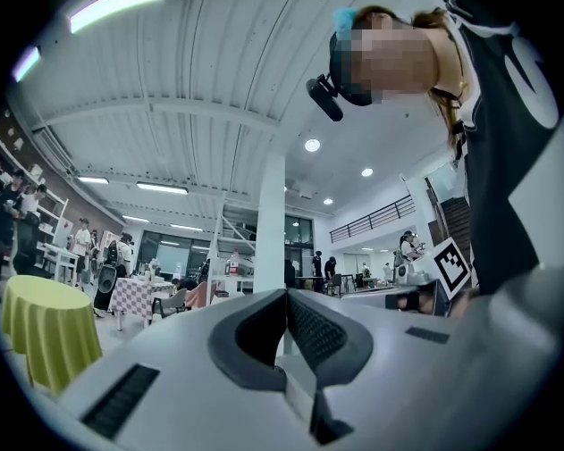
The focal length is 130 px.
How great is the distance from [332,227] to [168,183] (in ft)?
27.128

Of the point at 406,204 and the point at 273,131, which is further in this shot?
the point at 406,204

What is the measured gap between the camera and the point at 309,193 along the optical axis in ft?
22.369

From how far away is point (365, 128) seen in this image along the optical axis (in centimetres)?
345.6

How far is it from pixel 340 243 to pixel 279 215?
22.582 feet

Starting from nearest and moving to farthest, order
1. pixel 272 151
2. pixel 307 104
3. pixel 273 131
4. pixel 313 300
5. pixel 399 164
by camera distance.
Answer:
1. pixel 313 300
2. pixel 307 104
3. pixel 273 131
4. pixel 272 151
5. pixel 399 164

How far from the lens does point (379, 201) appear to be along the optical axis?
581.0 centimetres

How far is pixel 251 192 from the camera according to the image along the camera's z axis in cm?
310.7

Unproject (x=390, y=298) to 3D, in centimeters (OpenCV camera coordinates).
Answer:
(13.3, 9.1, 12.9)

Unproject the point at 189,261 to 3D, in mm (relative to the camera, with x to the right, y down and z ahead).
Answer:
(-3449, 1334, 4393)

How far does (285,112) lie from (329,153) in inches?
153.83

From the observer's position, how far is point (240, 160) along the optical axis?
219.0cm

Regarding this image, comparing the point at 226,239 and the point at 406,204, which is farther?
the point at 406,204

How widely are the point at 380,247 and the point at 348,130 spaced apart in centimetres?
668.2

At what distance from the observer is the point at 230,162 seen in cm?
221.1

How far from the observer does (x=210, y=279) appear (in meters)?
1.185

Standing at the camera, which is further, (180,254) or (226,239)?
(180,254)

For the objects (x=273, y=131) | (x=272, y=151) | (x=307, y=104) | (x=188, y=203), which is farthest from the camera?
(x=188, y=203)

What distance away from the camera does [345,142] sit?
13.401ft

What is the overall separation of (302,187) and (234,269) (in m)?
5.876

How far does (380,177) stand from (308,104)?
6.426 m

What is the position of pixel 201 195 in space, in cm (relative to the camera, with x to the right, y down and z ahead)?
(-180.0, -67.9, 274.4)

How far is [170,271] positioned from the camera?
4.036 metres
